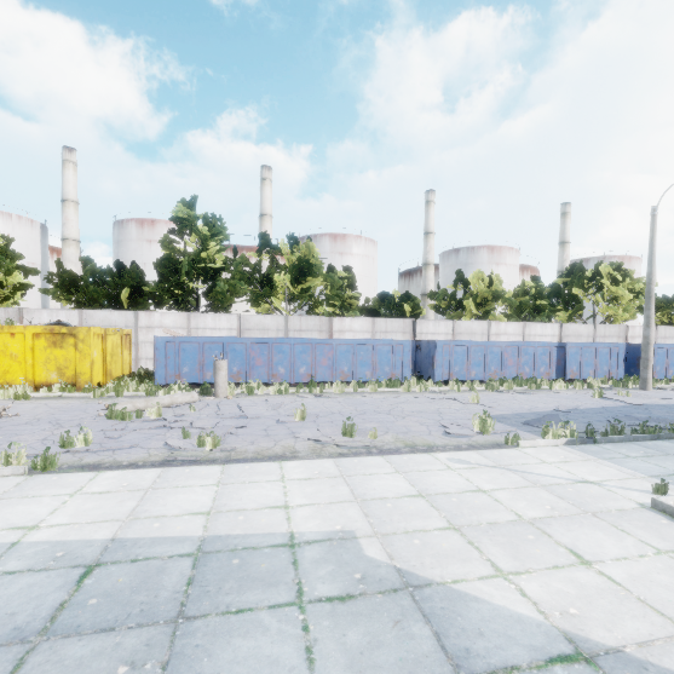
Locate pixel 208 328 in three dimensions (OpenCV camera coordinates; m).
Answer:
(-7.81, -0.45, 24.13)

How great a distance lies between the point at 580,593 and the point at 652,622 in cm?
53

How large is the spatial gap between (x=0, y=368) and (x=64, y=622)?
54.8ft

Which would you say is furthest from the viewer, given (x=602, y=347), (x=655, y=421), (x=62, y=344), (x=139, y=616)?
(x=602, y=347)

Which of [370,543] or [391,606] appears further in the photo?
[370,543]

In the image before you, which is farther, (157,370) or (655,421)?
(157,370)

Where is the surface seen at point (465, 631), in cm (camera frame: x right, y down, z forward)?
(103, 236, 295)

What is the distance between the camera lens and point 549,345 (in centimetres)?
2059

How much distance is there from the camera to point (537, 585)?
351 centimetres

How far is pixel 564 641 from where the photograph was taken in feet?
9.26

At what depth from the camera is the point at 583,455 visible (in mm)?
7642

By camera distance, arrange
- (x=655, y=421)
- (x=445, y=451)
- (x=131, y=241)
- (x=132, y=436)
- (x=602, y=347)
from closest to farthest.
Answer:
(x=445, y=451), (x=132, y=436), (x=655, y=421), (x=602, y=347), (x=131, y=241)

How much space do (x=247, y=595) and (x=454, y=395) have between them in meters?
14.0

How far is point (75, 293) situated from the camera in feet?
91.0

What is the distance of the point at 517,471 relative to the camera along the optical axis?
6693 mm

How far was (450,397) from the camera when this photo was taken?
15198 millimetres

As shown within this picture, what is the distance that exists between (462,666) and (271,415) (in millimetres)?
9326

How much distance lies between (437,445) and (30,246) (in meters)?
62.8

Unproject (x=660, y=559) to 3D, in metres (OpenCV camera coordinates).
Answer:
(3.48, 2.40, 3.92)

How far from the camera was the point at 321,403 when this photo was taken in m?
13.7

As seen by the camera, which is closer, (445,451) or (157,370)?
(445,451)

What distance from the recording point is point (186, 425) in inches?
394

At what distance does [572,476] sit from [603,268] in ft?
108
